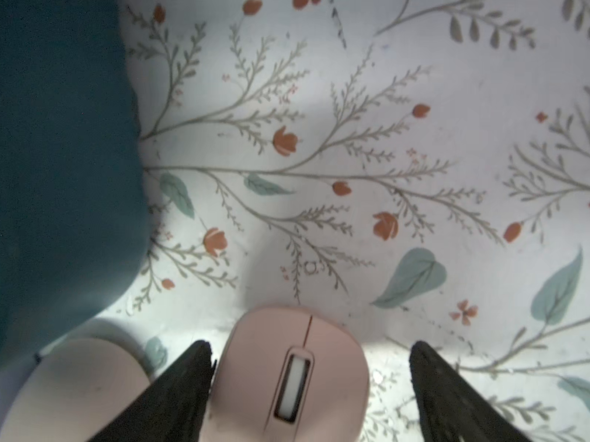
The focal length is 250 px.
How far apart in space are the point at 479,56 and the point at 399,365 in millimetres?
129

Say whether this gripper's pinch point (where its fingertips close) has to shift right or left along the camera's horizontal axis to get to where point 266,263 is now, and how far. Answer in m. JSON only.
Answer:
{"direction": "left", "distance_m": 0.020}

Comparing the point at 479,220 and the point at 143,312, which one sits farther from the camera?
the point at 143,312

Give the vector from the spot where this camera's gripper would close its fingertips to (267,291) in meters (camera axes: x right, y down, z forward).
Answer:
(-0.019, -0.019, 0.021)

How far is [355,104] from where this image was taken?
0.104 metres

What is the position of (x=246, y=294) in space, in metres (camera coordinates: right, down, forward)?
(-0.022, 0.032, 0.118)

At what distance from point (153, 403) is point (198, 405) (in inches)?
1.07

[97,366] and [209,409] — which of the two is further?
[97,366]

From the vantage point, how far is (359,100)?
4.07 inches

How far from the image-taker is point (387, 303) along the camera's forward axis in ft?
0.359

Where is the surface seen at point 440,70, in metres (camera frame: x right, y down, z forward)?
(0.061, -0.058, 0.098)

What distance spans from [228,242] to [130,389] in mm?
75

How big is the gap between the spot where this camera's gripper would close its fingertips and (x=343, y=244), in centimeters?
4.4

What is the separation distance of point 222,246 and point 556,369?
15.6 centimetres

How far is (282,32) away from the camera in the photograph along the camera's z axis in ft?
0.346

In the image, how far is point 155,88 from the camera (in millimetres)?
115

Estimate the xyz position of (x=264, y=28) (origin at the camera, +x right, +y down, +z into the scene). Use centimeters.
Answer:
(-1.3, -7.8, 10.6)

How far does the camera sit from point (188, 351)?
0.090 m

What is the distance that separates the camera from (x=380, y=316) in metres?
0.110

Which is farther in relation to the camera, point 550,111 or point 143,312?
point 143,312

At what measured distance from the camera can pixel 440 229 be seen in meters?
0.103

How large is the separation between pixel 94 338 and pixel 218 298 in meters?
0.061

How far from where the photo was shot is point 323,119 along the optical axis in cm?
10.6

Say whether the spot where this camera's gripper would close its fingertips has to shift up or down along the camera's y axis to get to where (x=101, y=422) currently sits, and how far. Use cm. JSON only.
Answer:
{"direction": "down", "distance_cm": 3.0}

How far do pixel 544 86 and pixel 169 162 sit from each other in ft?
0.533
